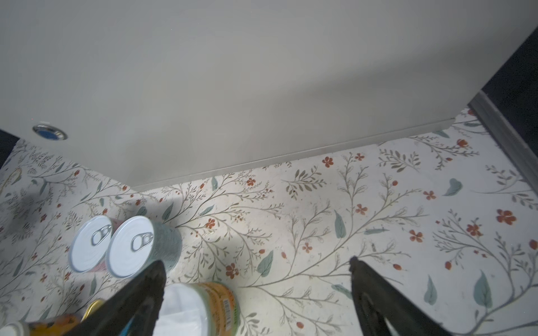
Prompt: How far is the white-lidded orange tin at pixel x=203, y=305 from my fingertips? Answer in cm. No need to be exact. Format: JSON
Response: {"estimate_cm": 13}

